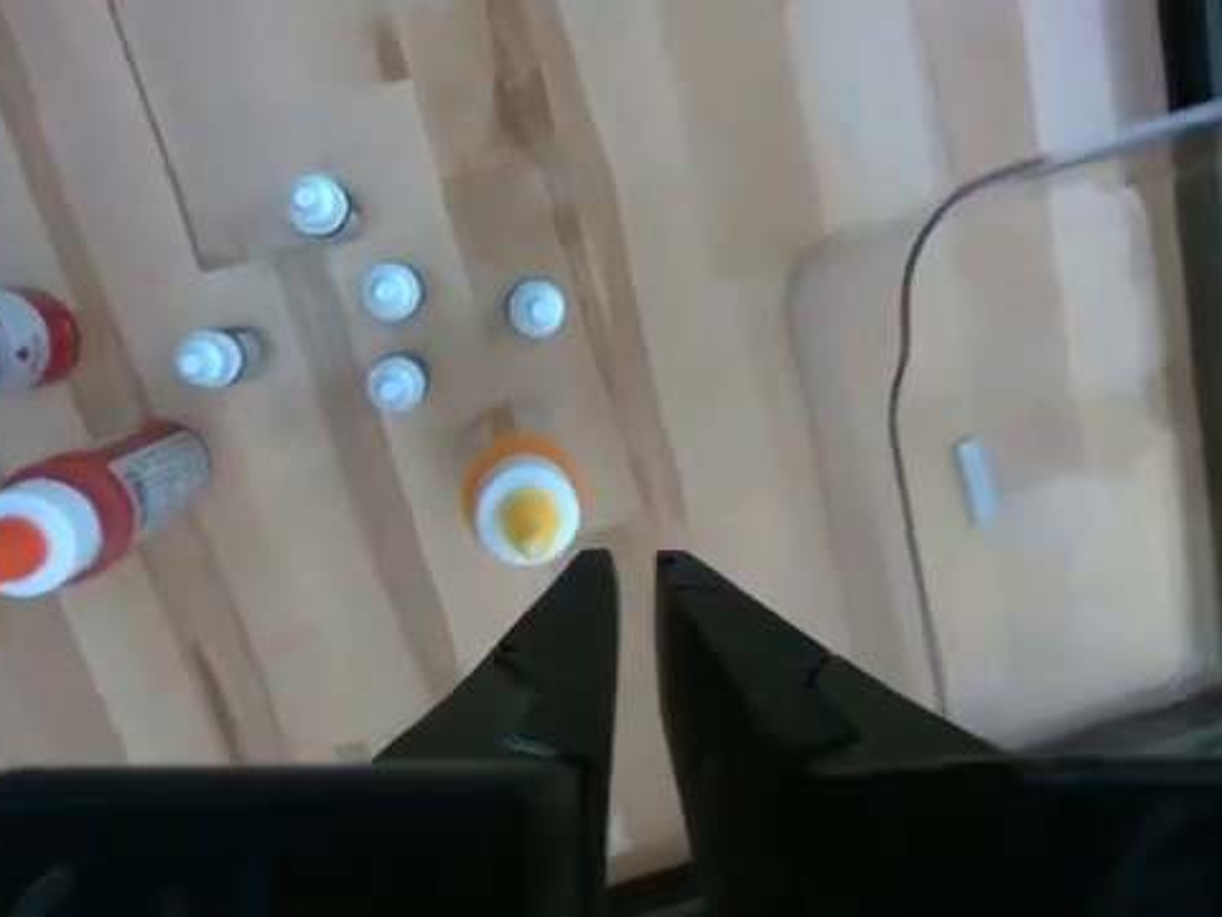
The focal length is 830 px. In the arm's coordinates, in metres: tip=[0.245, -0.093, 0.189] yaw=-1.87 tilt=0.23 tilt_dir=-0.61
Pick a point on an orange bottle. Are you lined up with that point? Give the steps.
Orange bottle: pixel (518, 497)
Spot straight below the gripper: (560, 427)
Gap right in the image: about -0.016 m
Gap up in the image: about -0.007 m
Image right, in the arm's axes = (cos(yaw), sin(yaw)) = (cos(-1.87), sin(-1.87)) = (-0.295, -0.956)
Image up, in the arm's axes = (-sin(yaw), cos(yaw)) = (0.956, -0.295)
Move = gap right * image right + gap up * image up = -0.016 * (-0.295, -0.956) + (-0.007) * (0.956, -0.295) = (-0.002, 0.017) m
New position = tip + move = (0.245, -0.093) + (-0.002, 0.017) = (0.243, -0.076) m
Distance to move = sqrt((-0.002)^2 + 0.017^2) = 0.017 m
Lined up (within 0.02 m)? 0.017 < 0.02, so yes
